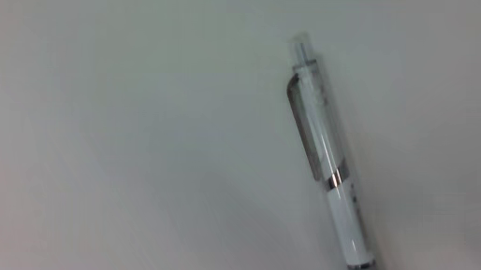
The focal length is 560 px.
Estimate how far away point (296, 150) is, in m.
0.24
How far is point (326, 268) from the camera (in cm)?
23.7
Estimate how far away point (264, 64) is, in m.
0.24
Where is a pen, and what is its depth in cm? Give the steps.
Position in the image: (306, 94)
Edge pixels: (310, 165), (344, 155)
Size in pixels = √((344 - 310)² + (165 - 155)²) = 35 px
True size ≈ 1.5 cm
Distance from the camera = focal length × true size / size in pixels = 560 × 1.5 / 35 = 24.0 cm
